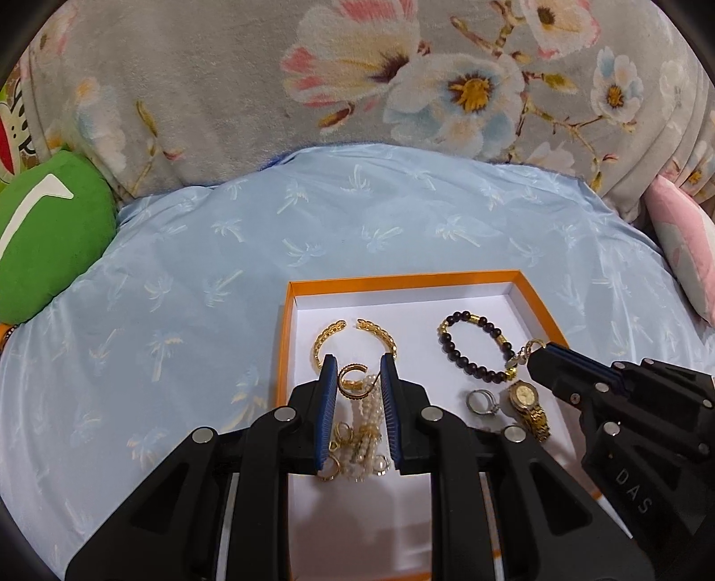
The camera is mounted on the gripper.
Question: which of the point at (307, 450) and the point at (586, 268) does the camera see from farther away
Reply in plain English.
Answer: Of the point at (307, 450) and the point at (586, 268), the one sitting further away is the point at (586, 268).

Question: What distance is the point at (417, 360) from the camera at? Roughly is fine. Reply in plain English.
Answer: The distance from the camera to the point at (417, 360) comes out to 19 cm.

Question: Okay, the point at (279, 208) versus the point at (144, 329): which one's closer to the camera? Reply in plain English.
Answer: In this photo, of the point at (279, 208) and the point at (144, 329), the one closer to the camera is the point at (144, 329).

Question: Answer this for the image: the point at (299, 94) closer to the camera than the point at (156, 455)?
Answer: No

Question: Please determine how far apart the point at (417, 360) and the point at (144, 329) are. Roughly is fine. Reply in plain English.
Answer: Straight-line distance, the point at (417, 360) to the point at (144, 329): 25 cm.

Question: Now find how far the point at (279, 208) is from the point at (156, 455). Roughly is fine. Reply in plain English.
Answer: The 3D distance between the point at (156, 455) and the point at (279, 208) comes to 29 cm.

